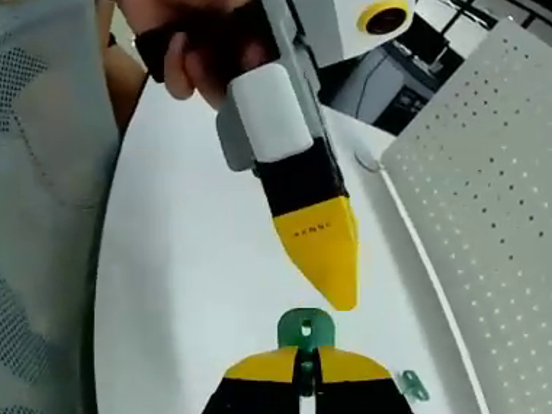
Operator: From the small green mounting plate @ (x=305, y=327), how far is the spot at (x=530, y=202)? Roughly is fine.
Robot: I'd say 0.35 m.
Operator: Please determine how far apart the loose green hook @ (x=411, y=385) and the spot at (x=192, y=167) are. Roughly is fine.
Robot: Looks like 0.33 m.
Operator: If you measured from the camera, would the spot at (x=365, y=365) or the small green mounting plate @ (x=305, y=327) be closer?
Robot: It looks like the spot at (x=365, y=365) is nearer.
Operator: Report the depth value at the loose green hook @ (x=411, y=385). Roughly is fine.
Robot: Close to 0.26 m.
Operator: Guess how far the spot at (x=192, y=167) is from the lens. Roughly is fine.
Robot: It's roughly 0.33 m from the lens.
